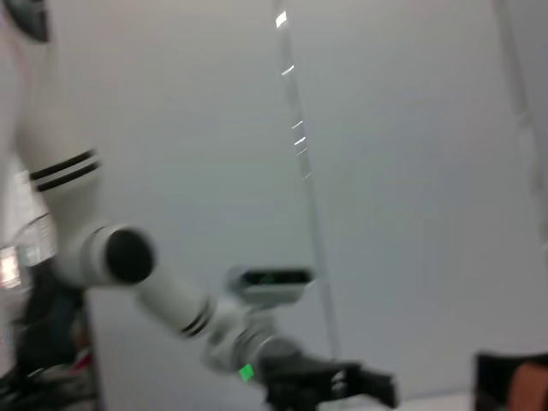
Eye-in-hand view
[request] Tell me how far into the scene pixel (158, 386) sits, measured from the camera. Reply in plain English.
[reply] The depth is 31.5 in.
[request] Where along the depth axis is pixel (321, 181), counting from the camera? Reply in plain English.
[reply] 32.8 in, roughly.
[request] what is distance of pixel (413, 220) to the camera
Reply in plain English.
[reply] About 33.0 in from the camera.
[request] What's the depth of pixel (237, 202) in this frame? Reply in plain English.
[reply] It's about 32.4 in away.
